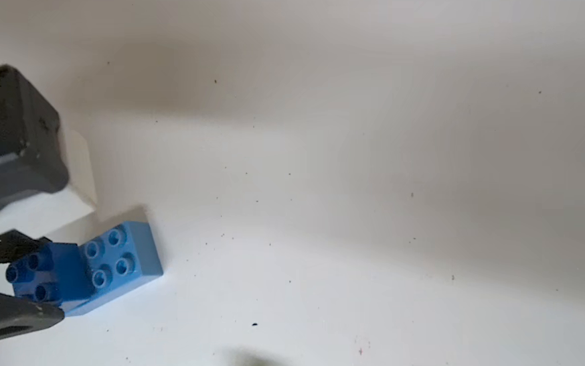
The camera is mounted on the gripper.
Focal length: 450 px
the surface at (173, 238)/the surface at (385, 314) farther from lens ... the surface at (173, 238)
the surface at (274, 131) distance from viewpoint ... 25.0 cm
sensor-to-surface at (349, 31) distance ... 24.7 cm
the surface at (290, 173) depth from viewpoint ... 24.3 cm
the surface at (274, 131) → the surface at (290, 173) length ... 2.4 cm
